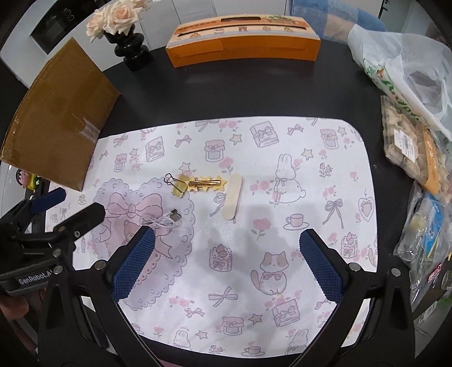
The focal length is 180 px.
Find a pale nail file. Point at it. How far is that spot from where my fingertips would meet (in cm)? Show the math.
Where the fingertips would meet: pixel (227, 232), depth ≈ 12.9 cm
Pale nail file: pixel (234, 185), depth ≈ 25.4 cm
Forward = object depth − fingertip depth = 25.4 − 12.9 = 12.5 cm
Right of the fingertips ≈ 1.1 cm
Down from the fingertips ≈ -3.4 cm
Total distance = √(forward² + right² + down²) = √(12.5² + 1.1² + (-3.4)²) = 13.0 cm
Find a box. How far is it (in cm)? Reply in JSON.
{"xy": [247, 36], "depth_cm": 27.0}
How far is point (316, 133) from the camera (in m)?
0.263
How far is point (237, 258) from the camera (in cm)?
23.3
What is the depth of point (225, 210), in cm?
24.7
